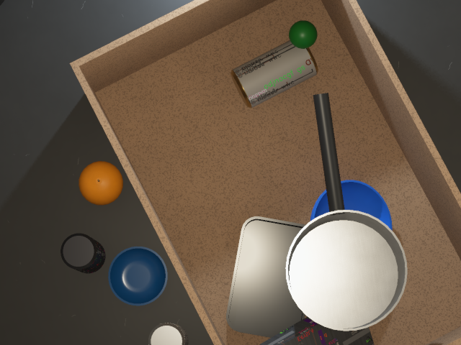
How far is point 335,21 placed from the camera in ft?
7.226

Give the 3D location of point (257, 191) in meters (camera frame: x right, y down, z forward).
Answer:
(0.042, 0.029, 2.197)

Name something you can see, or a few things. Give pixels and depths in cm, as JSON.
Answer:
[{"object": "pot", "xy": [343, 254], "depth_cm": 208.5}, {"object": "tray", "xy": [263, 279], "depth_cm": 217.8}]

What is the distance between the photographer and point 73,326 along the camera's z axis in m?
2.179

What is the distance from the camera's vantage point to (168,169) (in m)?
2.202

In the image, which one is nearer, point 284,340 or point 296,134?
point 284,340

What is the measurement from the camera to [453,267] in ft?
7.154

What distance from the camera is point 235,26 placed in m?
2.227

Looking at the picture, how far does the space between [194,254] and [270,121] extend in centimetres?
23.8

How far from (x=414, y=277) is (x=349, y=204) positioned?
0.150 meters

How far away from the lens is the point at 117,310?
2.181 meters

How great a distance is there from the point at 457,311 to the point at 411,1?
49.0 cm

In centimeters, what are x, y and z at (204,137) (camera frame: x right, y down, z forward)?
(-4.0, -5.4, 220.7)

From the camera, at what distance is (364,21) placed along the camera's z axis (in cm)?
200.5

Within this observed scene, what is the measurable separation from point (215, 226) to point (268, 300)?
0.463 ft

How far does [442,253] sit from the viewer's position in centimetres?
218.3

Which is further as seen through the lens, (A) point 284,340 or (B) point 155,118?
(B) point 155,118
